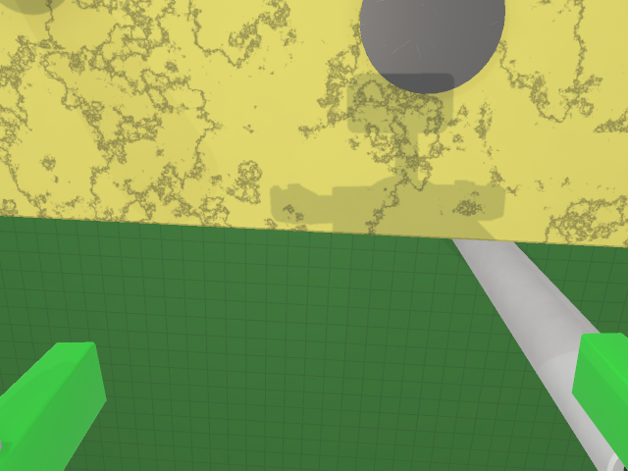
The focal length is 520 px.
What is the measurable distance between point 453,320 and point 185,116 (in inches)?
48.19

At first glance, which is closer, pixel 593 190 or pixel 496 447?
pixel 593 190

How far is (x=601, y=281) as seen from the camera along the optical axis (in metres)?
1.408

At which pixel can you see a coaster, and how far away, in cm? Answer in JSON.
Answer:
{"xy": [431, 40], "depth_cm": 36.7}

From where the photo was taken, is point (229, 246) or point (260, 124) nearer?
point (260, 124)

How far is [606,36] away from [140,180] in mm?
360

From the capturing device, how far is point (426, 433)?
1.594m

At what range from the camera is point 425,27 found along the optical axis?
1.194ft

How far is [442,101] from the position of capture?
0.384 meters

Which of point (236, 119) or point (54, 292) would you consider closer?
point (236, 119)

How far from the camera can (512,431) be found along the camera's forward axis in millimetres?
1578

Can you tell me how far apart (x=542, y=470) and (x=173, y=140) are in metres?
1.678

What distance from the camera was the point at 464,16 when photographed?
36.1 cm

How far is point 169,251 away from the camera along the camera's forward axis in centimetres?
143.5

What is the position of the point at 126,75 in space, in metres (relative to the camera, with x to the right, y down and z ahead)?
(-0.140, -0.120, 0.387)

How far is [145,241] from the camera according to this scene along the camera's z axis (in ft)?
4.685

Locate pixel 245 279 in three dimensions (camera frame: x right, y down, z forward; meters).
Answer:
(-0.191, 0.122, 1.452)

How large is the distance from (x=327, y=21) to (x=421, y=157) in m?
0.121
